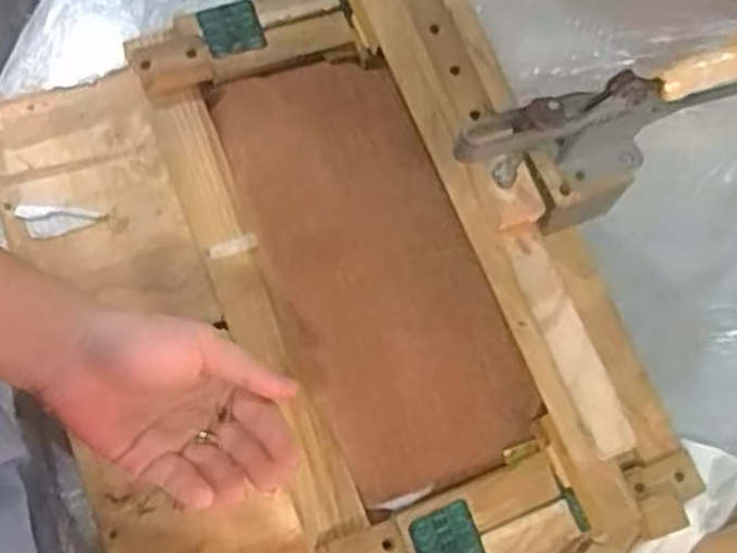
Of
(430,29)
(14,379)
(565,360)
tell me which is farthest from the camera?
(430,29)

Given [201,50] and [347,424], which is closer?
[347,424]

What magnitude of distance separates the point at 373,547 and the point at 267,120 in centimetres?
33.9

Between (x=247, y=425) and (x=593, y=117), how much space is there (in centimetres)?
29.4

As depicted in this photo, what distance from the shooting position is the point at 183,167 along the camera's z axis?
689 mm

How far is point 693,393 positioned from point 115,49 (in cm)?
60.1

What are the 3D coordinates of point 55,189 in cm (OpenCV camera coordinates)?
(-25.8, -7.1, 71.4)

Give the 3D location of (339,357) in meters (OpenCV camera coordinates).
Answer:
(-0.021, 0.059, 0.620)

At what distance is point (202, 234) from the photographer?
0.67m

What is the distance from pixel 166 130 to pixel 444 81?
22.9cm

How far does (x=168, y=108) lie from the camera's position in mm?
693

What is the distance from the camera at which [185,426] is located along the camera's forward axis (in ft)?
1.67

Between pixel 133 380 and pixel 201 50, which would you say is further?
pixel 201 50

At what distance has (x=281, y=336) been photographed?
63.1 cm

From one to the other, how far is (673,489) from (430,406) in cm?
18.5

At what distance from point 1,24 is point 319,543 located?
4.948 ft

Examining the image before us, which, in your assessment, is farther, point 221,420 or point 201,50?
point 201,50

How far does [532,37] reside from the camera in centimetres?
81.8

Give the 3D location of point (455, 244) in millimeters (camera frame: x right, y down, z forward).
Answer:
(64, -24, 629)

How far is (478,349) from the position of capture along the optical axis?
62.9 cm

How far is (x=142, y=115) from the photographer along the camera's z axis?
2.409 feet

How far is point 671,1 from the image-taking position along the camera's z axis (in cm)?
83.6

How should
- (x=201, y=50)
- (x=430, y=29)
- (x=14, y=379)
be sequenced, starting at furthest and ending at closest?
1. (x=201, y=50)
2. (x=430, y=29)
3. (x=14, y=379)
